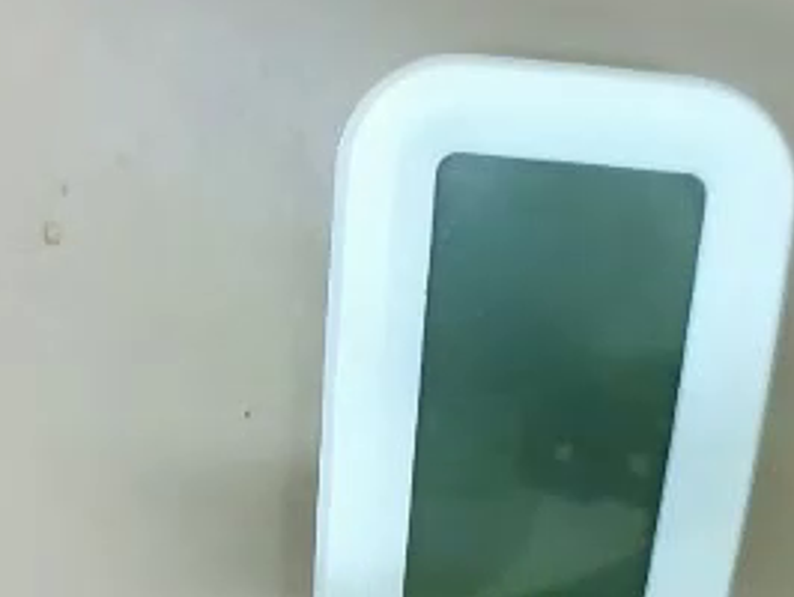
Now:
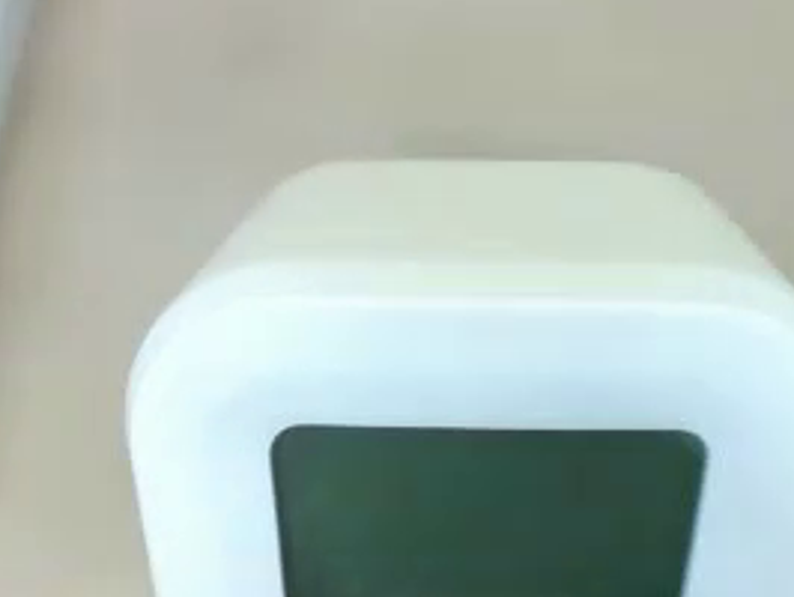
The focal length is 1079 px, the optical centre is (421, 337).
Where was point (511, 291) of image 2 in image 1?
moved
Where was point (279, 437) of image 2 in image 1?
moved
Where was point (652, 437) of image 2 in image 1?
moved
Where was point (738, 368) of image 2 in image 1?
moved
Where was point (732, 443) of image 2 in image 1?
moved
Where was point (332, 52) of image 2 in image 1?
out of view
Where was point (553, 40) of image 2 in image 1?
out of view
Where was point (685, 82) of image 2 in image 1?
out of view
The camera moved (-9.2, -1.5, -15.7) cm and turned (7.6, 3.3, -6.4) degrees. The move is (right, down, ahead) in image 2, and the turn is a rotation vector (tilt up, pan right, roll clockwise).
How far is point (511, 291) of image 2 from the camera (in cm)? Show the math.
In image 1: it moved, so can't triangulate
Estimated depth ≈ 8.7 cm
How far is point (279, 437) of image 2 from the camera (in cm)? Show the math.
In image 1: it moved, so can't triangulate
Estimated depth ≈ 9.1 cm
